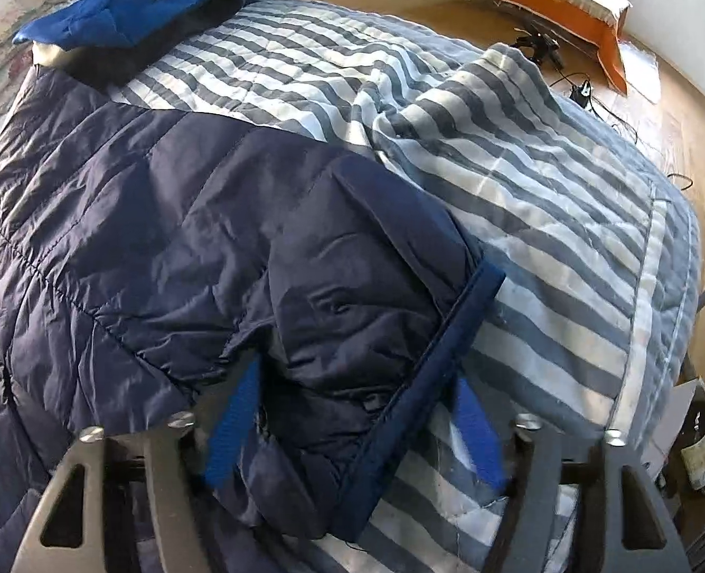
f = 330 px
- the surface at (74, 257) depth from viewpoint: 12 centimetres.
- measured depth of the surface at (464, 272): 12 centimetres.
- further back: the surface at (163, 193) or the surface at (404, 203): The surface at (163, 193).
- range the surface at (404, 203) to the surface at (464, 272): 3 centimetres.
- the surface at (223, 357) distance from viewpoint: 11 centimetres.
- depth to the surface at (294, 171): 14 centimetres.
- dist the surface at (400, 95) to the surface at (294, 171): 11 centimetres.
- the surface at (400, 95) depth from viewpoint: 19 centimetres.
